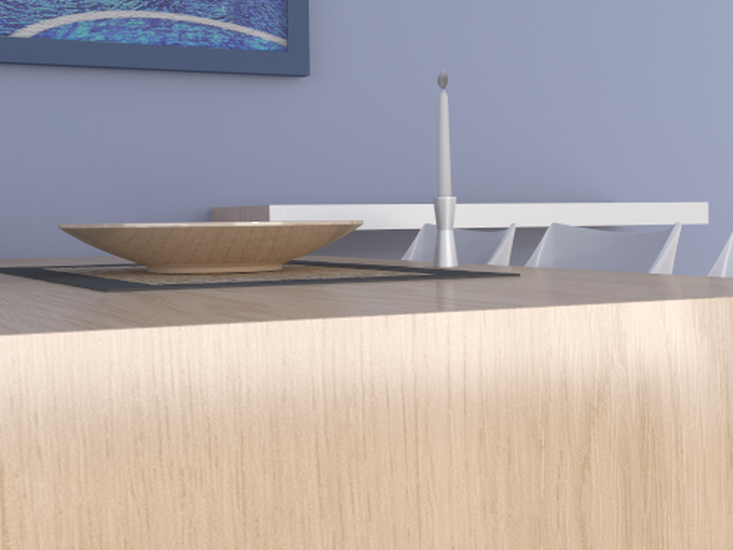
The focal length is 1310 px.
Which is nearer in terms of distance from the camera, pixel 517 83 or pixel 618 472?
pixel 618 472

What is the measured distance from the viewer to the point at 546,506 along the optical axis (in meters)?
1.27

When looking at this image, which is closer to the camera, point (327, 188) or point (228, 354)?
point (228, 354)

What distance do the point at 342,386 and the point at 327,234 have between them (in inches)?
37.6

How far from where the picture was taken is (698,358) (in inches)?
52.5

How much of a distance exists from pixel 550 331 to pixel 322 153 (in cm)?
246

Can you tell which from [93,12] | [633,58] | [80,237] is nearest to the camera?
[80,237]

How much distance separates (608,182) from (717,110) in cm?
50

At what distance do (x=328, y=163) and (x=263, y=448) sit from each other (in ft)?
8.42

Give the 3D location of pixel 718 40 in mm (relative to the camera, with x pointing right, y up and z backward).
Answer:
(1154, 770, -4194)

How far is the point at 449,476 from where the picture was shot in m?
1.22

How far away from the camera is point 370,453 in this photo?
1190mm

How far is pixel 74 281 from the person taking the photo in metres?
1.91

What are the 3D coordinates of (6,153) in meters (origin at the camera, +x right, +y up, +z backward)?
(-0.88, 0.30, -3.34)

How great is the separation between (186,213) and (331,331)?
7.88ft

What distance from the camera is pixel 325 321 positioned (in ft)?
3.84

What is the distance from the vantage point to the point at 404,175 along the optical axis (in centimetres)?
376

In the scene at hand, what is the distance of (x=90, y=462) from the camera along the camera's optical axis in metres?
1.09

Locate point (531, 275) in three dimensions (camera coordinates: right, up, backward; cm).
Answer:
(24, 0, -191)

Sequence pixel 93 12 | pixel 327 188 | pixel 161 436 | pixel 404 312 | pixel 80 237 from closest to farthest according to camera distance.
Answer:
pixel 161 436 → pixel 404 312 → pixel 80 237 → pixel 93 12 → pixel 327 188

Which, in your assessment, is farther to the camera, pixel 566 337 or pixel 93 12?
pixel 93 12

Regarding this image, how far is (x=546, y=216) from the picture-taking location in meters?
3.43

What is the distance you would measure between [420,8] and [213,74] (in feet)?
2.13
